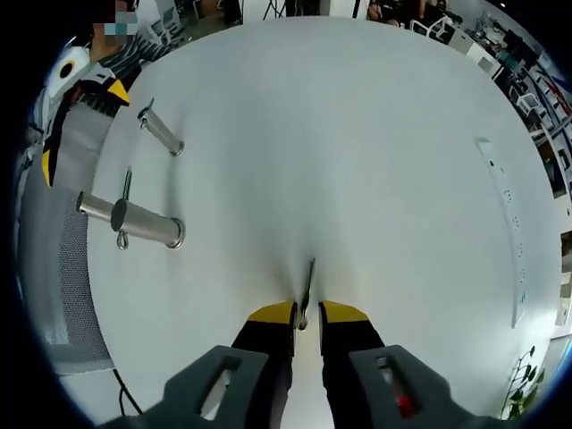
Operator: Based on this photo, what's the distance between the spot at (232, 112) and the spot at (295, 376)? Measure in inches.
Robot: Estimated: 9.7 in.
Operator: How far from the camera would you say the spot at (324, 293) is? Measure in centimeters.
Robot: I'd say 12.3 cm.
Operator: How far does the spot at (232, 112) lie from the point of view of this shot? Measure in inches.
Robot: I'd say 6.4 in.
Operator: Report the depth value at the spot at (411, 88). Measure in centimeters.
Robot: Around 17.7 cm.
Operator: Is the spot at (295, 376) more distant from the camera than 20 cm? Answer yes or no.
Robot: No
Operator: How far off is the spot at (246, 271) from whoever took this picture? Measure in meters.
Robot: The camera is 0.127 m from the spot at (246, 271).
